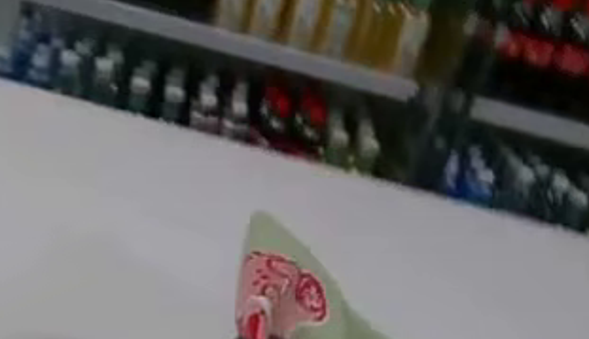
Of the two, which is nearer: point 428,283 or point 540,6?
point 428,283

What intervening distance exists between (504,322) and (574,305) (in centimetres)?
8.8

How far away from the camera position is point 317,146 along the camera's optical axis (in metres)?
1.37

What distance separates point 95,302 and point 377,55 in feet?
3.44

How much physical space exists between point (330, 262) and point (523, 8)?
1001mm

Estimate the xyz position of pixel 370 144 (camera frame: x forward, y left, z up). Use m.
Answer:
(1.369, -0.156, 0.051)

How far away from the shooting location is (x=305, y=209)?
0.52 m

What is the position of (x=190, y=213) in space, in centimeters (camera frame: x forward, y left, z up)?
(46.3, 7.9, -3.3)

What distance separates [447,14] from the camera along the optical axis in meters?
1.26

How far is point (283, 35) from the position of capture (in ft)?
4.20

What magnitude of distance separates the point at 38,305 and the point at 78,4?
3.250 ft

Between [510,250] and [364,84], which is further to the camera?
[364,84]

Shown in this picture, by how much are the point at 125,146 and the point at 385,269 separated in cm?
23.4

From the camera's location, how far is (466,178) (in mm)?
1431

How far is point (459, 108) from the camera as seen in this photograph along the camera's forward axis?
1.26 metres

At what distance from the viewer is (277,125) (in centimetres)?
132.5

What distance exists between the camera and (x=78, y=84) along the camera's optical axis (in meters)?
1.26

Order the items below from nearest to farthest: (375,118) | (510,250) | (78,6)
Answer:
(510,250) → (78,6) → (375,118)

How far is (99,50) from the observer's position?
1.40 metres

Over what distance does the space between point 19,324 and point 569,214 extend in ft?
4.45

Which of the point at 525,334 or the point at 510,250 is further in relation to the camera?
the point at 510,250

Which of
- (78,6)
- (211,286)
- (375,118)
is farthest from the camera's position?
(375,118)

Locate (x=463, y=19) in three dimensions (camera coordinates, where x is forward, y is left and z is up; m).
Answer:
(1.204, -0.303, 0.272)
